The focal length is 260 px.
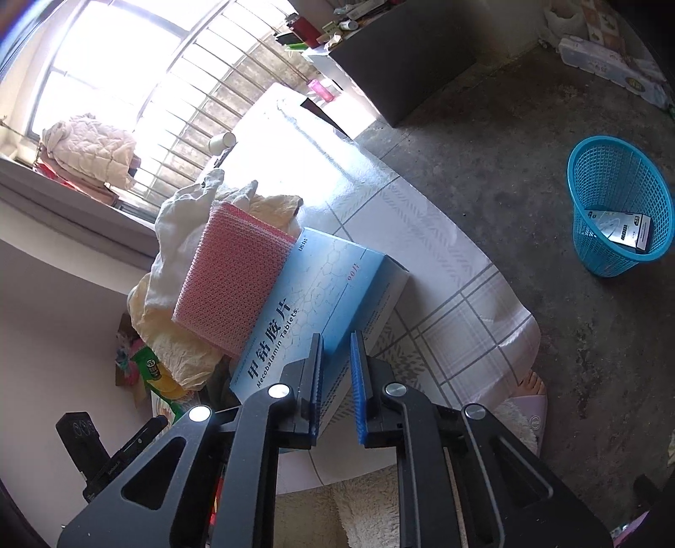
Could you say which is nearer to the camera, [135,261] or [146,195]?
[135,261]

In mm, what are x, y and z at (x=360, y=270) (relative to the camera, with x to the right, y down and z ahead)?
(12, -5, 132)

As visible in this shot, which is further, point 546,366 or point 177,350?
point 546,366

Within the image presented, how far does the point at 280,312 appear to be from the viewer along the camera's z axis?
15.7 cm

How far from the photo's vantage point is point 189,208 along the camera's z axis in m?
0.232

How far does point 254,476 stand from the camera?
4.3 centimetres

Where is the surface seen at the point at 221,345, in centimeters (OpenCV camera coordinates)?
(-8.9, 5.1, 18.4)

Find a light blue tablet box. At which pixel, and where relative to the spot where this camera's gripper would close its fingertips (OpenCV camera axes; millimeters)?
(329, 287), offset (-5, -32, 10)

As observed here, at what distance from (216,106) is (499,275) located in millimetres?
2358

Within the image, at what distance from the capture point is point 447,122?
0.746 meters

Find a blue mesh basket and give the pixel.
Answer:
[599,253]

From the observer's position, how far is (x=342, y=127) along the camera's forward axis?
1.135 m

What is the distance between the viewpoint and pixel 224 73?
56.32 inches

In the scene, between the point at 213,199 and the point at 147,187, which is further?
the point at 147,187

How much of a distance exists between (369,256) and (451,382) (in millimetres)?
76

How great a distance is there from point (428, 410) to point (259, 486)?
51 millimetres

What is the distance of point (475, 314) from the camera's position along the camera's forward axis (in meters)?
0.112

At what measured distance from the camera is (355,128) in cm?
106.5

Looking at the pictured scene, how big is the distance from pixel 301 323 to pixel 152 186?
266.0cm
